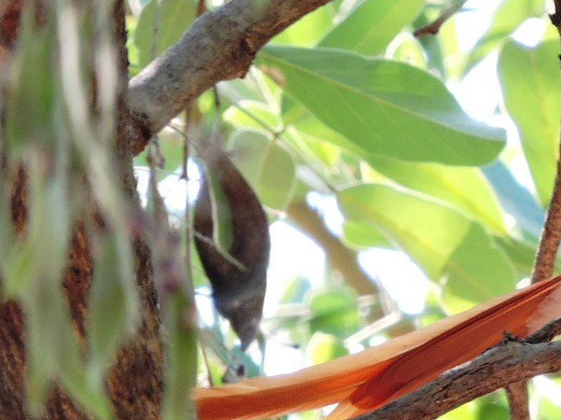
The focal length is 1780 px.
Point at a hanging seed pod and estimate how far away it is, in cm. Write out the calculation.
Location: (231, 244)
Edge pixels: (216, 147), (249, 344)
Span in the image = √((249 - 216)² + (344 - 147)²) = 200 px
True span ≈ 8.0 cm
Distance from the camera = focal length × true span / span in the image = 1780 × 8.0 / 200 = 71.2 cm
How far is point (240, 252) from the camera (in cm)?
71.3
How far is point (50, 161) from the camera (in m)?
0.395
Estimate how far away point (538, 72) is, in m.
0.831
